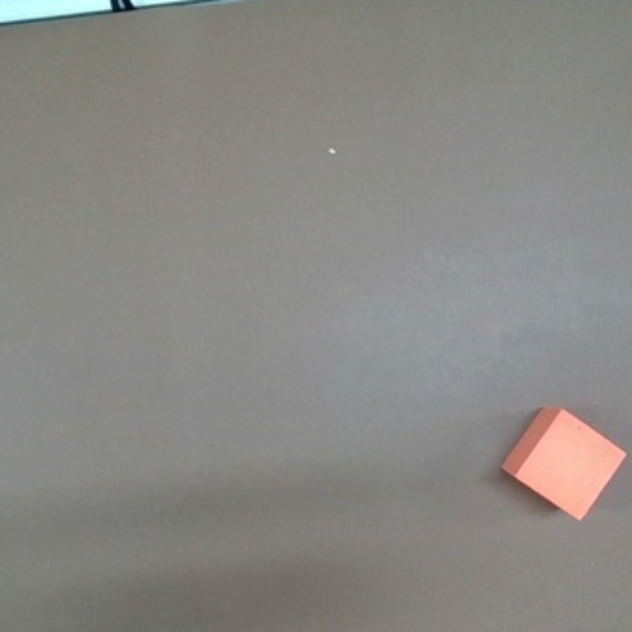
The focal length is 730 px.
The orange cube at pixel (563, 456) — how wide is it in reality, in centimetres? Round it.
7
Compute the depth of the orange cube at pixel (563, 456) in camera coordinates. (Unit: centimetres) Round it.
54
